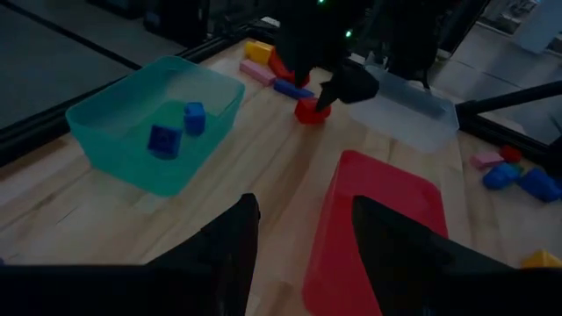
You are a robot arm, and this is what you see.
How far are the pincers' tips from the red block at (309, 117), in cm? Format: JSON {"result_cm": 38.2}
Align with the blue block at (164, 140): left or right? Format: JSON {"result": "left"}
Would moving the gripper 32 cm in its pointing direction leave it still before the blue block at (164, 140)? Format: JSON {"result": false}
